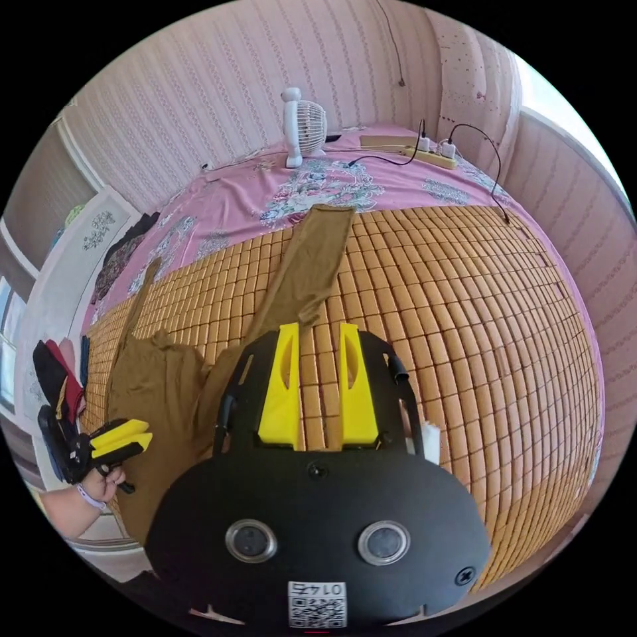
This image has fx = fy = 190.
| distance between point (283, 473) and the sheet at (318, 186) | 58 centimetres |
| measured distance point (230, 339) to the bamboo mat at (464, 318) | 36 centimetres |
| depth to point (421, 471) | 4 centimetres |
